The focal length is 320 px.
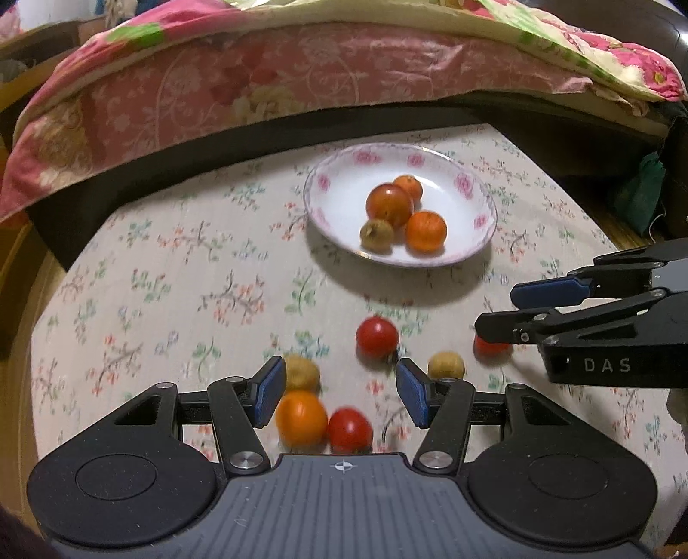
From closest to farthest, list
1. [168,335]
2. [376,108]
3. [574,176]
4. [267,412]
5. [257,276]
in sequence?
[267,412] < [168,335] < [257,276] < [376,108] < [574,176]

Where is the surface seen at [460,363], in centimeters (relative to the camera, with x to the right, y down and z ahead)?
(7.6, 4.7, 19.5)

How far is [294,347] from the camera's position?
22.0cm

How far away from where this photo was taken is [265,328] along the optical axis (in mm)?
228

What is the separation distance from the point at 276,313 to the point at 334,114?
259 mm

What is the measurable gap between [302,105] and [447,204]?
198 millimetres

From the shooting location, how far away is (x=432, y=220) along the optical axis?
0.821 ft

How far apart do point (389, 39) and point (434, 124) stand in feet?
0.460

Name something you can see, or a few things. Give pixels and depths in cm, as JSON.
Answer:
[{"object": "mandarin", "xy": [301, 418], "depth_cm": 16.6}, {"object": "small brown fruit", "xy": [377, 234], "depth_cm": 25.1}, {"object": "big red tomato", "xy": [388, 204], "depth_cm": 25.7}, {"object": "floral cloth", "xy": [172, 266], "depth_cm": 26.0}, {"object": "pink quilt", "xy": [258, 85], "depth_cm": 29.5}, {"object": "small red tomato", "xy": [348, 429], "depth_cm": 16.5}]

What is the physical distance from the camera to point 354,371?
211 mm

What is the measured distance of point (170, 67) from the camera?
24.9 cm

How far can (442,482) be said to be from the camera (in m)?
0.051

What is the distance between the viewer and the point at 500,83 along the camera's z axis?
373mm

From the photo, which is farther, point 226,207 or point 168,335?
point 226,207

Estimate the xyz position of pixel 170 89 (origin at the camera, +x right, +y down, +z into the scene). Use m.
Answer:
(-0.188, -0.218, 0.262)

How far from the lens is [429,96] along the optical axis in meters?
0.358

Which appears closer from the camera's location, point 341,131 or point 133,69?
point 133,69

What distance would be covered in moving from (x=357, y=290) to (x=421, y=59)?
0.316 metres
